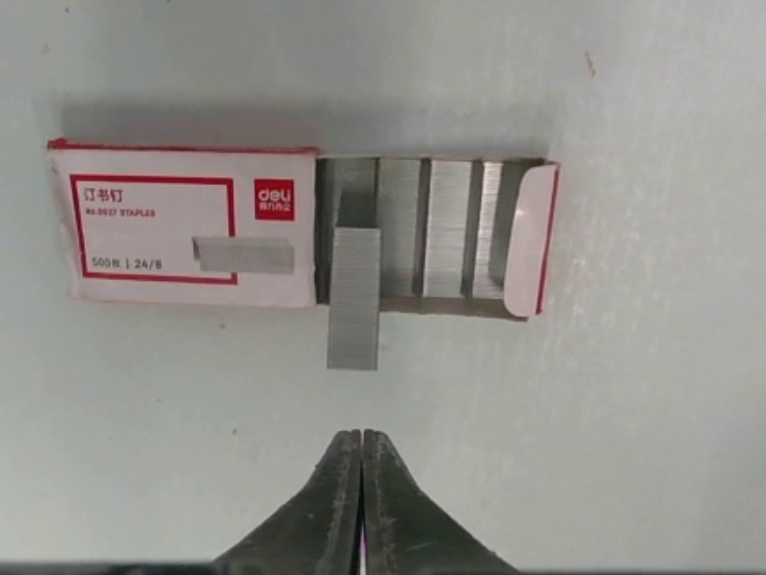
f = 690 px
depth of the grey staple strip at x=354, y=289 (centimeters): 17.6
